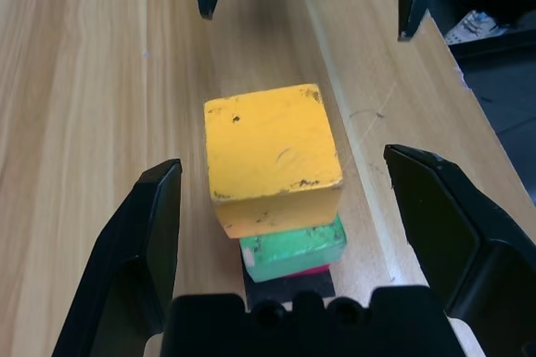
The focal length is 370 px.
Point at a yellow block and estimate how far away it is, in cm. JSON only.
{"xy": [274, 173], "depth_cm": 11.0}
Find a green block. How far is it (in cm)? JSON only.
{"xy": [273, 255], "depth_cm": 14.0}
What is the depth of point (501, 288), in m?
0.077
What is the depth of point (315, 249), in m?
0.140
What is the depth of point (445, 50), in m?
0.271
